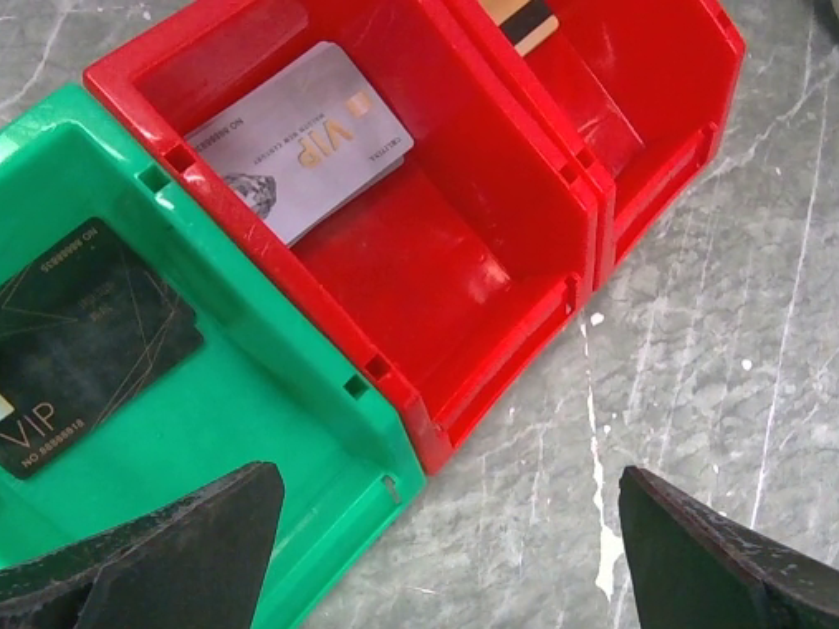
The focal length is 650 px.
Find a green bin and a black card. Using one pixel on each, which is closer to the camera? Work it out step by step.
Green bin: at (260, 389), depth: about 28.0 cm
Black card: at (80, 331), depth: about 25.0 cm
Comparison: 25.0 < 28.0
Closer: black card
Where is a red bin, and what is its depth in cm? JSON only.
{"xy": [447, 273], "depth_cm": 31.7}
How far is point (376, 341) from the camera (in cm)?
30.2
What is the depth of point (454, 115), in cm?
26.7
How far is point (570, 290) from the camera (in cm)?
29.9
